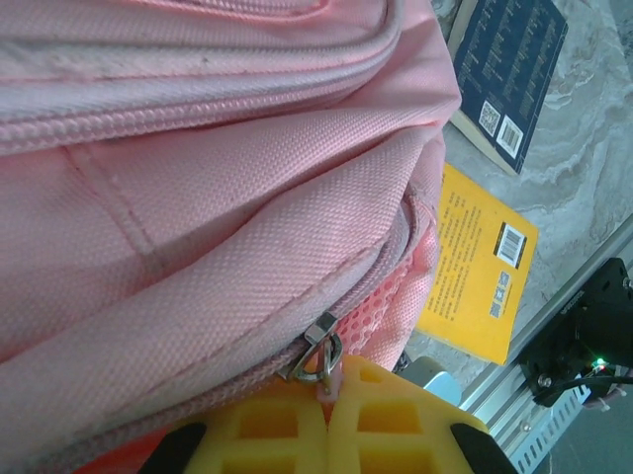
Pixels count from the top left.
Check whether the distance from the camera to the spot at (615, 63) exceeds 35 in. Nope
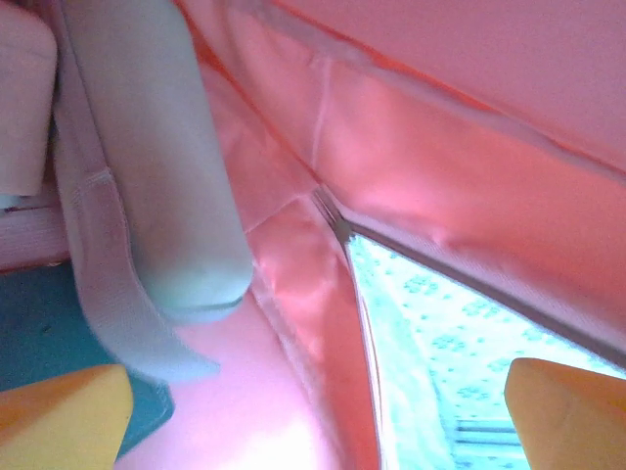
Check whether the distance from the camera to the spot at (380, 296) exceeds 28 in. Nope
